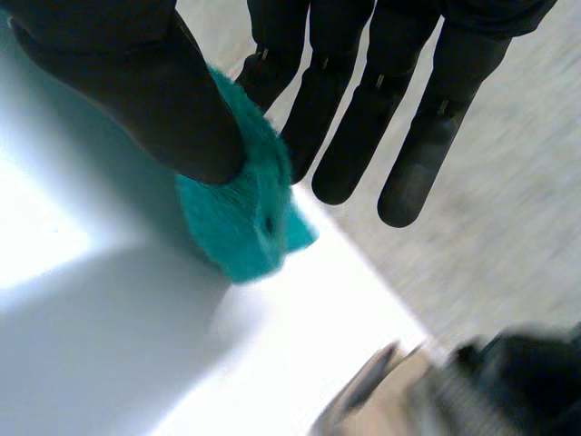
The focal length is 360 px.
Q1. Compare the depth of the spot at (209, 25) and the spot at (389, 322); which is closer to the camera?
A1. spot at (389, 322)

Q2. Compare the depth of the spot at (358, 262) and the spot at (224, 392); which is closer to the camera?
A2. spot at (224, 392)

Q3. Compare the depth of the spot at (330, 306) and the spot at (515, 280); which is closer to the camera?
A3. spot at (330, 306)

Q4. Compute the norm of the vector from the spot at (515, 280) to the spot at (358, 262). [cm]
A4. 21.9

